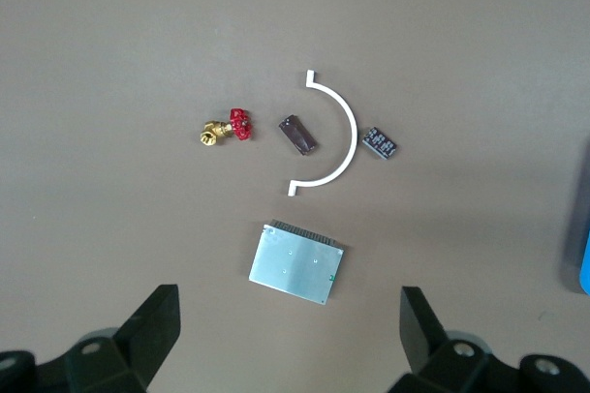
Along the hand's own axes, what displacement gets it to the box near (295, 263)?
left 18 millimetres, down 131 millimetres and forward 418 millimetres

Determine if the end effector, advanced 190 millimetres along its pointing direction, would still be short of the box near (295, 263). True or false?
true

